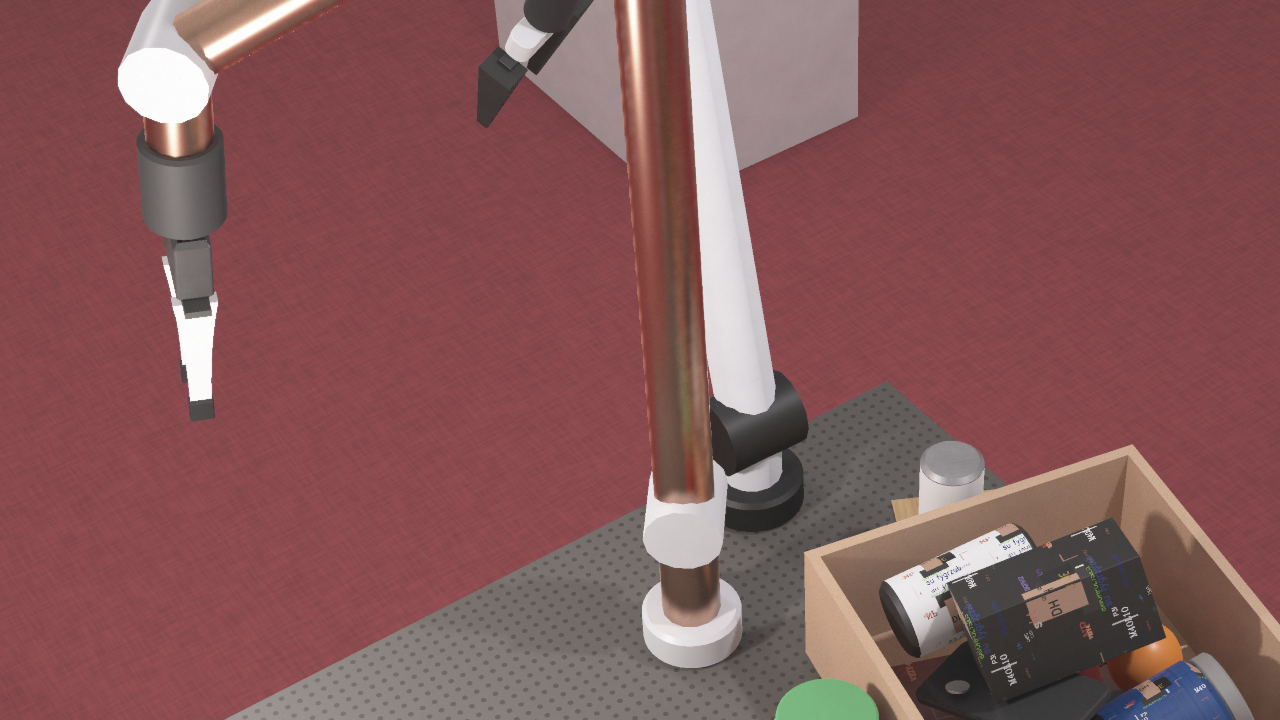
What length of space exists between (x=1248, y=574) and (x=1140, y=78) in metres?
1.141

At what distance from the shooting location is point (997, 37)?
421.3 cm

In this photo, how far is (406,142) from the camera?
160.53 inches

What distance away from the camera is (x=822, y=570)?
6.407 ft

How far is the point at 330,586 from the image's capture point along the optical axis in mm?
3321

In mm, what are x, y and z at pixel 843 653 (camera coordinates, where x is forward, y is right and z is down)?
(1946, 162, 233)

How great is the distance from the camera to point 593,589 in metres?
2.118

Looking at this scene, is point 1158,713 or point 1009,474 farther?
point 1009,474

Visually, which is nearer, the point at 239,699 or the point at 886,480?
the point at 886,480

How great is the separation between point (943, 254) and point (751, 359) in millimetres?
1759

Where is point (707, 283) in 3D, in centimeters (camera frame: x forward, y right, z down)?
(203.4, 5.6, -6.4)

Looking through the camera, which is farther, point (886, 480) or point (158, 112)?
point (886, 480)

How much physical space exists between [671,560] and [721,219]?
281 mm

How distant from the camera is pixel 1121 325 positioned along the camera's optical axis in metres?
3.634

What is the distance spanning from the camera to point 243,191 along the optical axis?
4000 millimetres

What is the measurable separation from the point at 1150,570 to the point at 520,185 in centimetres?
206.6

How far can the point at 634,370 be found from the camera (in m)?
3.618

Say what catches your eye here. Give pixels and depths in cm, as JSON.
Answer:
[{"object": "box", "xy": [1057, 610], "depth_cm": 184.7}, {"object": "coin", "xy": [957, 687], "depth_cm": 190.8}]
